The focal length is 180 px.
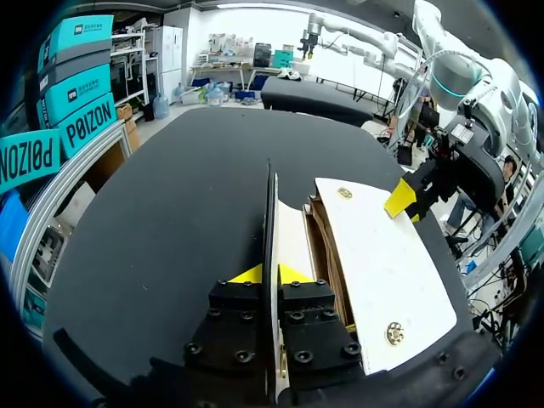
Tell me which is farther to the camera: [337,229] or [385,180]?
[385,180]

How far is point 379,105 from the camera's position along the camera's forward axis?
3901 millimetres

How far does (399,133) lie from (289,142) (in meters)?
1.834

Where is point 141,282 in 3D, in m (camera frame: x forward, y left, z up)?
(0.145, 0.143, -0.088)

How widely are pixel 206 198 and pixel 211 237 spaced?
0.069 m

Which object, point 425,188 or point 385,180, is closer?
point 425,188

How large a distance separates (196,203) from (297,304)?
205 millimetres

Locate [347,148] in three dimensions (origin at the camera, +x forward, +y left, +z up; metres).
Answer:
(0.426, -0.197, 0.141)

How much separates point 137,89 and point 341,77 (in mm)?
4660

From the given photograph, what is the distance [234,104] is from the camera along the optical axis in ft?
10.687

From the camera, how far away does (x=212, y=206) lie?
23.8cm

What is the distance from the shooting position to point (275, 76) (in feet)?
5.377

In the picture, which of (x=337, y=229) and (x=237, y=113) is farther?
(x=237, y=113)

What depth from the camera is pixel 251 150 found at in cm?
35.6

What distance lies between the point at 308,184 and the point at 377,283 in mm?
210

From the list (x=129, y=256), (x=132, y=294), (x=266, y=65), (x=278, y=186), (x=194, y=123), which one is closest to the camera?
(x=132, y=294)

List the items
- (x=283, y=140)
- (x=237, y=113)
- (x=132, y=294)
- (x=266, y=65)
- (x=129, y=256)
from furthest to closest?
(x=266, y=65)
(x=237, y=113)
(x=283, y=140)
(x=129, y=256)
(x=132, y=294)

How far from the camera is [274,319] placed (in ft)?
0.264

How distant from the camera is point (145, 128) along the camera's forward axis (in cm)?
234.9

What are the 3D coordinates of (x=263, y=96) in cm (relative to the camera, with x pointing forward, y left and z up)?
(89.0, 4.8, 59.8)

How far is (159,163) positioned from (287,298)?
13.41 inches

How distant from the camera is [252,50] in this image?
3.422 m

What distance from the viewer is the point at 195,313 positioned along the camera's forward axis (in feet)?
0.450
